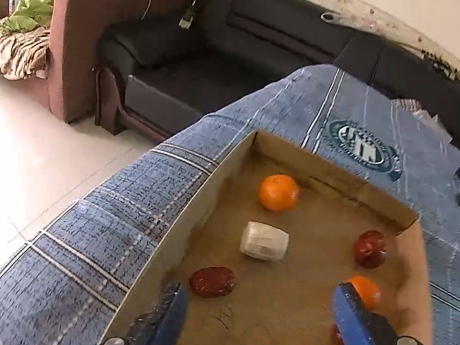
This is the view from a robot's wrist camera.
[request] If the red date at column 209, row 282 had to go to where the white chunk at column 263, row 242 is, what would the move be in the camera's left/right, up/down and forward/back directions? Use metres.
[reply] right: 0.035 meters; up: 0.024 meters; forward: 0.024 meters
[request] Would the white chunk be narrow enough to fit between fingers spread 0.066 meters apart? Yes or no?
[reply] yes
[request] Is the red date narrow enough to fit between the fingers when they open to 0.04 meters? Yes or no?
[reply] yes
